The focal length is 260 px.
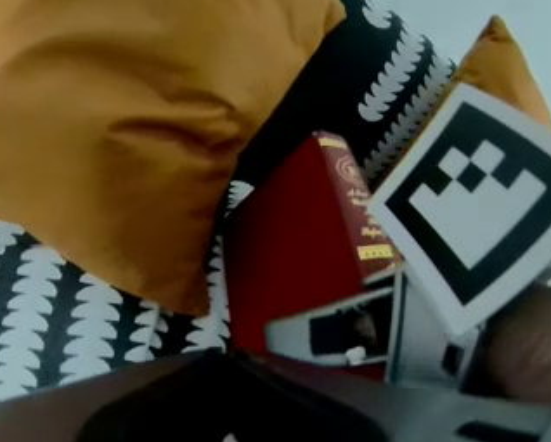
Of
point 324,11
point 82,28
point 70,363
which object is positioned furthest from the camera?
point 324,11

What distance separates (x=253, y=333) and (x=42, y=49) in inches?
11.39

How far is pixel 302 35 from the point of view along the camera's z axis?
236 mm

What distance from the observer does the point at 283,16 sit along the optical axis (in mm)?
210

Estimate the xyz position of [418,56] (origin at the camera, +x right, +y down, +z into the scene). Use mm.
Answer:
(227, -249, 351)

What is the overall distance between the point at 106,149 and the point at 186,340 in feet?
0.619

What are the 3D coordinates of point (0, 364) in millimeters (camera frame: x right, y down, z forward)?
(-229, 126, 131)

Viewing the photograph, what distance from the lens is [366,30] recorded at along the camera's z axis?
327 millimetres

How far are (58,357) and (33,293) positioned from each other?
0.065m

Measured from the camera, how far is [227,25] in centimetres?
17.6

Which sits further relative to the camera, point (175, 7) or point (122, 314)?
point (122, 314)

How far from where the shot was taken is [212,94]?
0.630 feet

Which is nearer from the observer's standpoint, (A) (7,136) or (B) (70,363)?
(A) (7,136)

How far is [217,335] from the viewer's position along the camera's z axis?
0.248m

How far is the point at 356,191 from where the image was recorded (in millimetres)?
199

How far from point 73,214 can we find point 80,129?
6.4cm

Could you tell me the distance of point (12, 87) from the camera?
119 mm

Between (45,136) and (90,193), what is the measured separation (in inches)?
2.14

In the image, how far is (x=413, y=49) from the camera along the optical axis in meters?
0.345

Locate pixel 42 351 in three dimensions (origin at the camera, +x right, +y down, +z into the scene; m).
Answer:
(-0.197, 0.115, 0.157)

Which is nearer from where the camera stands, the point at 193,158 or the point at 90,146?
the point at 90,146

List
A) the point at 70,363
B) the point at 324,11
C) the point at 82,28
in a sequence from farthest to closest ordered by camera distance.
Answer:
the point at 324,11, the point at 70,363, the point at 82,28

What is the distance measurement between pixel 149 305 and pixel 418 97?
1.554ft
